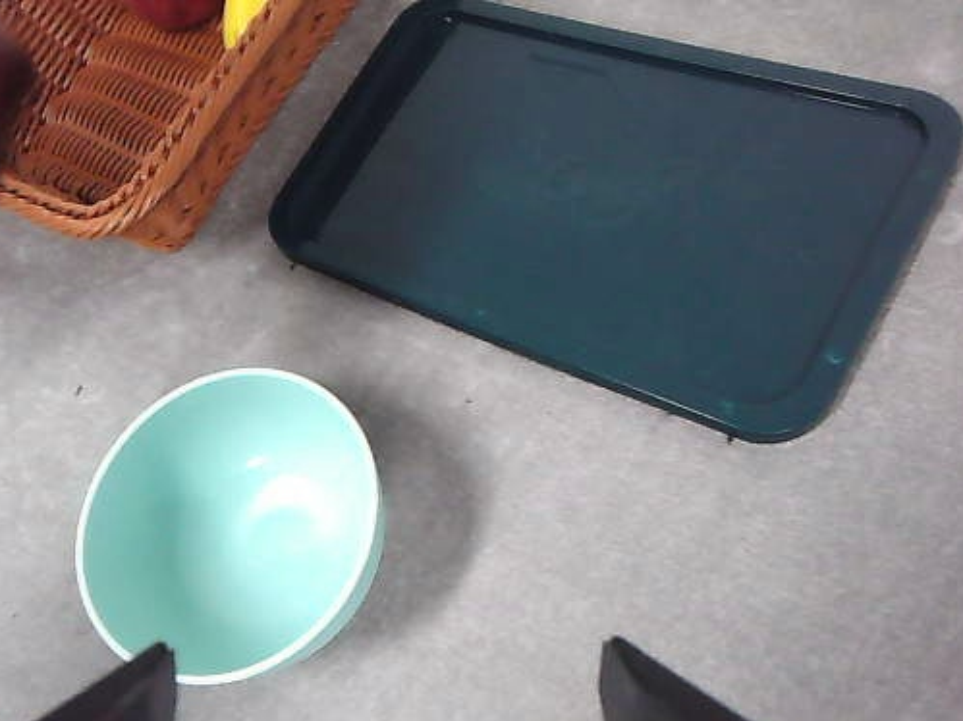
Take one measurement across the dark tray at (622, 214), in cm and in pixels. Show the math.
Actual size ≈ 26.9 cm
Edges: (356, 79), (895, 290)
Apparent size = √((895 - 356)² + (290 - 79)²) = 579 px
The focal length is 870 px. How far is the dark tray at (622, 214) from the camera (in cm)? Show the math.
Depth = focal length × actual size / apparent size = 870 × 26.9 / 579 = 40.4 cm
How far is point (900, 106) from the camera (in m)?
0.349
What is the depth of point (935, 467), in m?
0.302
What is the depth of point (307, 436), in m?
0.353
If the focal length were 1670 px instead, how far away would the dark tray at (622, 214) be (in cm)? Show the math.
Depth = focal length × actual size / apparent size = 1670 × 26.9 / 579 = 77.6 cm
